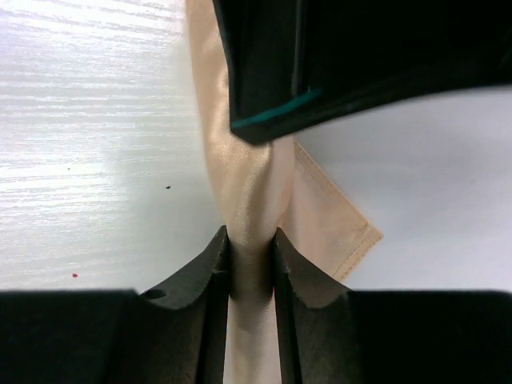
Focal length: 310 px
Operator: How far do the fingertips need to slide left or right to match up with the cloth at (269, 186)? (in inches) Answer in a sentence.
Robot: That's 0.3 in right.
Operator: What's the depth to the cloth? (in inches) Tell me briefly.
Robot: 5.0 in, roughly.
